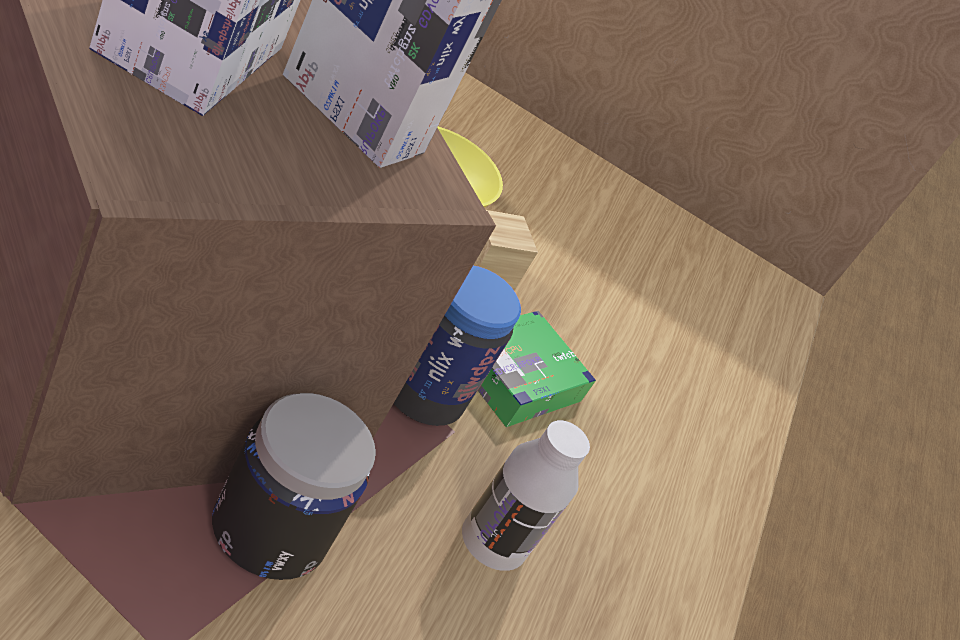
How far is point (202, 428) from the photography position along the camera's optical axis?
762 millimetres

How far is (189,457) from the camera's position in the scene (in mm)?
780

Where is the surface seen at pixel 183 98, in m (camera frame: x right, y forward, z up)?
(-0.157, 0.684, 0.118)

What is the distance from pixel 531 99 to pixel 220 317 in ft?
2.395

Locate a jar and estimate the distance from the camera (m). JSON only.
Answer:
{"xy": [461, 350], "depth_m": 0.872}

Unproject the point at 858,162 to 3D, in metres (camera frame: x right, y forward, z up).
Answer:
(0.372, 1.268, 0.155)

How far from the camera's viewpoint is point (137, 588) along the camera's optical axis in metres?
0.738

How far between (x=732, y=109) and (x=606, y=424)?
0.426m

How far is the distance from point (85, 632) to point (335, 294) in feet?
0.755

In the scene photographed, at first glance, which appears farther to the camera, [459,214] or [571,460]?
[571,460]

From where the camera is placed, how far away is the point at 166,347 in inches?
27.25

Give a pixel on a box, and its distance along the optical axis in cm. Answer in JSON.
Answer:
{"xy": [534, 373], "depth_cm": 97.7}

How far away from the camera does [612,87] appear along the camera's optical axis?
131.8 cm

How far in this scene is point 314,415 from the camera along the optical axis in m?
0.754

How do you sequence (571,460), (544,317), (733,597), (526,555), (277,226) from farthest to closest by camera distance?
(544,317)
(733,597)
(526,555)
(571,460)
(277,226)

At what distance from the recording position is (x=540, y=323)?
1.023 metres

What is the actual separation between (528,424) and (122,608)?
356mm

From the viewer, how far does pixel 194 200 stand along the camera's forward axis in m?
0.638

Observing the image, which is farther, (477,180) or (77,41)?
(477,180)
